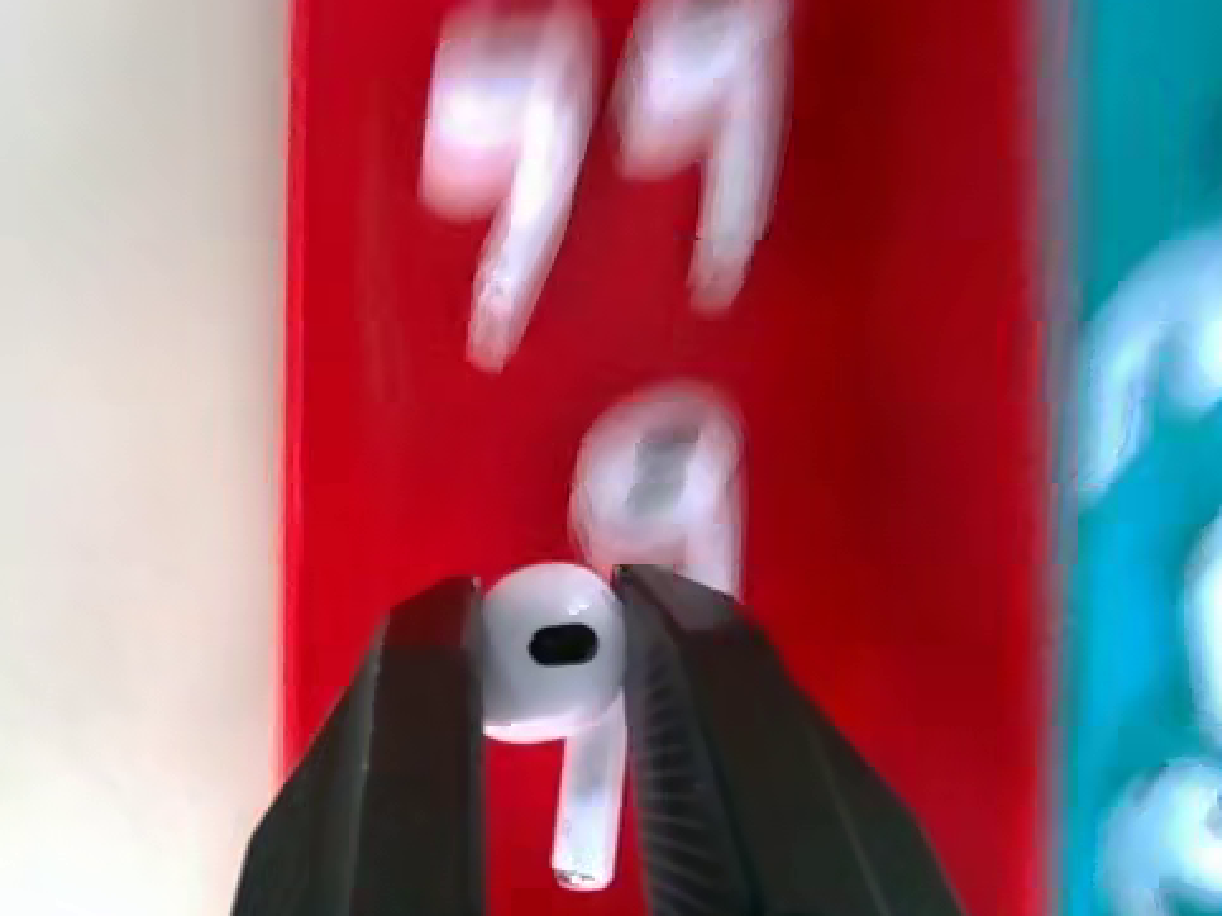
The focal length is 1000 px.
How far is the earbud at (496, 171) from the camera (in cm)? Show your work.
Actual size ≈ 2.1 cm
Opposite edges: (422, 161), (575, 183)
Size in pixels = √((575 − 422)² + (183 − 161)²) = 155 px
Distance from the camera = focal length × actual size ÷ size in pixels = 1000 × 2.1 ÷ 155 = 13.5 cm
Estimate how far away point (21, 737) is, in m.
0.13
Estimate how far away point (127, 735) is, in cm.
12.8
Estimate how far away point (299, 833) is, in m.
0.07
